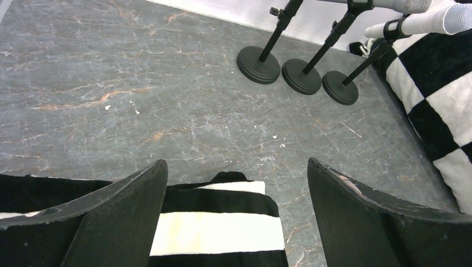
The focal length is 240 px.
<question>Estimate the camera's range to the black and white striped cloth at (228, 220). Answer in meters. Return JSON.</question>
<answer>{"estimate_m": 0.343}</answer>
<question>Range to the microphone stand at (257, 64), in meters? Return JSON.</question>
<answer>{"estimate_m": 0.566}</answer>
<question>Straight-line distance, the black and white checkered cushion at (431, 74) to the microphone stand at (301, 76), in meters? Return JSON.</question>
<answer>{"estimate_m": 0.335}</answer>
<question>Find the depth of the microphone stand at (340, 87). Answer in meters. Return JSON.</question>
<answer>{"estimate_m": 0.642}</answer>
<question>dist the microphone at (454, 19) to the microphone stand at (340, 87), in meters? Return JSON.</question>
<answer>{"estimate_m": 0.269}</answer>
